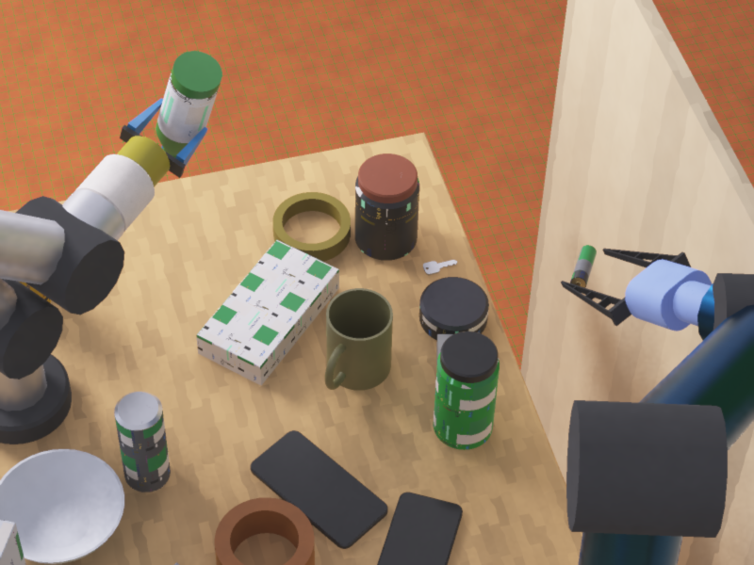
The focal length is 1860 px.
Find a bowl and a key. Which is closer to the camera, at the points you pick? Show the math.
Bowl: at (61, 504), depth ~ 212.6 cm
Key: at (436, 266), depth ~ 235.9 cm
Compare the depths: 212.6 < 235.9
Closer to the camera: bowl
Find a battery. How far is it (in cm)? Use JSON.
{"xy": [583, 266], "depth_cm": 204.9}
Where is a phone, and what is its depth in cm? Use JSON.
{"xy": [319, 489], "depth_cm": 213.9}
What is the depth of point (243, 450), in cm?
218.1
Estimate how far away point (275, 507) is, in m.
2.076
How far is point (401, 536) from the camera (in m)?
2.101
